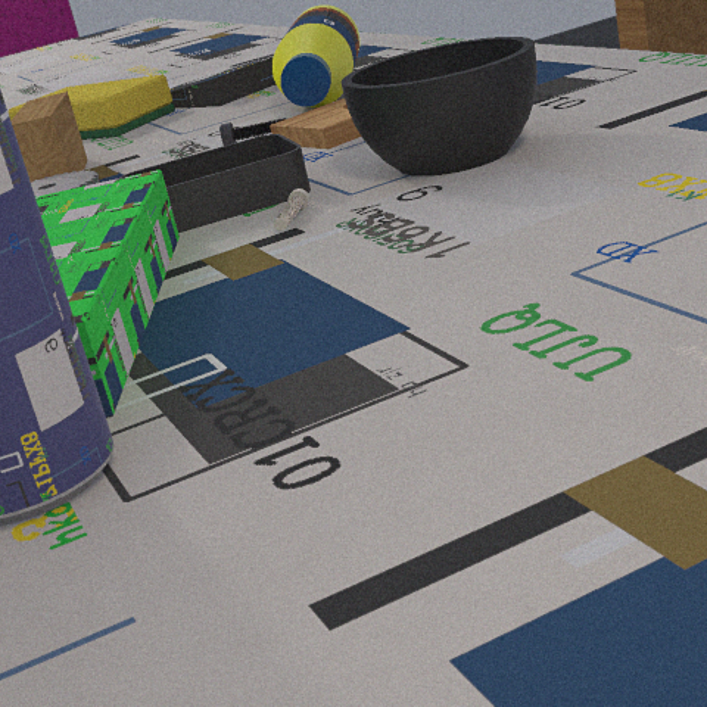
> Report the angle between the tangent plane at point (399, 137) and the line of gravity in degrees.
19 degrees.
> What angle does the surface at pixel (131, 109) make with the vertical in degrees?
2 degrees.
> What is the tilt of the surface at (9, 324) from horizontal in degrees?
90 degrees.
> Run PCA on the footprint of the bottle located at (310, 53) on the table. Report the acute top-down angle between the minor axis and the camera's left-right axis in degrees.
8 degrees.
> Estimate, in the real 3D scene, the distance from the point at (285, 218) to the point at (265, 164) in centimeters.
5.4 centimeters.
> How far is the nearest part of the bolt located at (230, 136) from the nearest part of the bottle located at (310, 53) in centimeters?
2.1 centimeters.
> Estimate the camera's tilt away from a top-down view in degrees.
68 degrees.
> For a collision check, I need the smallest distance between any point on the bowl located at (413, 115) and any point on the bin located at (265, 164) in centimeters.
2.7 centimeters.
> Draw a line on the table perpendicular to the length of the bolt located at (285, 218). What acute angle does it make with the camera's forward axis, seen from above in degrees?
79 degrees.
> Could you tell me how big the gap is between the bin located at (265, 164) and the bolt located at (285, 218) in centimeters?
1.7 centimeters.
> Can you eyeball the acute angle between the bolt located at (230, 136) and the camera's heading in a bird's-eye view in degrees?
85 degrees.
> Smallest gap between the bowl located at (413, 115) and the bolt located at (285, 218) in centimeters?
3.8 centimeters.
